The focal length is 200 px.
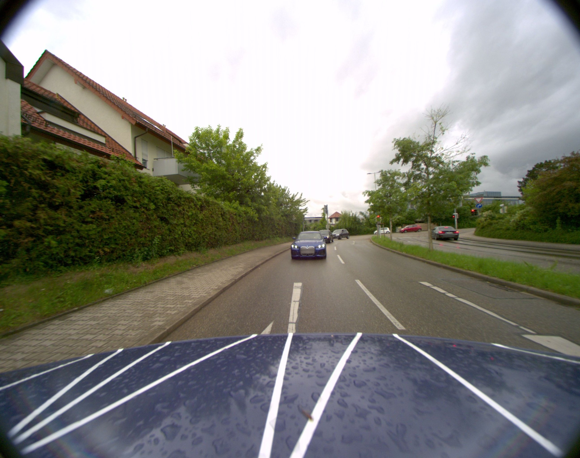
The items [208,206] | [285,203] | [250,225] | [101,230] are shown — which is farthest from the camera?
[285,203]

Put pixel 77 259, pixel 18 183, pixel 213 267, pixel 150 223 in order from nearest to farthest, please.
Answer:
pixel 18 183 < pixel 77 259 < pixel 150 223 < pixel 213 267

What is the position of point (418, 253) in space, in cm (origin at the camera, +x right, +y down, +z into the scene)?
(639, 109, 1021)

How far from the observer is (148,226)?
6384 millimetres

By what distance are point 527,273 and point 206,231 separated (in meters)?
11.2

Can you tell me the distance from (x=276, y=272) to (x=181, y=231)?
4.12 metres

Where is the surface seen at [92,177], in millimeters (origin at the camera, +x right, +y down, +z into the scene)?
(-4824, -1297, 4947)

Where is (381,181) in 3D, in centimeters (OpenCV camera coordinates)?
(730, -403, 1643)

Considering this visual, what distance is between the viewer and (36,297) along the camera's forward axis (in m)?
3.73

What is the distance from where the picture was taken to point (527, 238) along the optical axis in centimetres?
1581

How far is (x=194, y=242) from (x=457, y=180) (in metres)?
11.2

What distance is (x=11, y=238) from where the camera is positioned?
3960mm

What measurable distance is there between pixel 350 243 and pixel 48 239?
1982 cm

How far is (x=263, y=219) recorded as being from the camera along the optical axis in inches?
785

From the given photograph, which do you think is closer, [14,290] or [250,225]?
[14,290]

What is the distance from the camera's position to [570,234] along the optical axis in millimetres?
13368

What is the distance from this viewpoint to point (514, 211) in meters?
18.6

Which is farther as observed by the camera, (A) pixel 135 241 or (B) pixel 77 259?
(A) pixel 135 241

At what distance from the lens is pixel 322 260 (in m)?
10.5

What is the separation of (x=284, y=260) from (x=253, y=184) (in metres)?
6.29

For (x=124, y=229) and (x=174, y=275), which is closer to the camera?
(x=124, y=229)

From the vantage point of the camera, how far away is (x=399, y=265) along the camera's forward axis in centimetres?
868

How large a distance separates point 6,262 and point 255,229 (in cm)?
1361
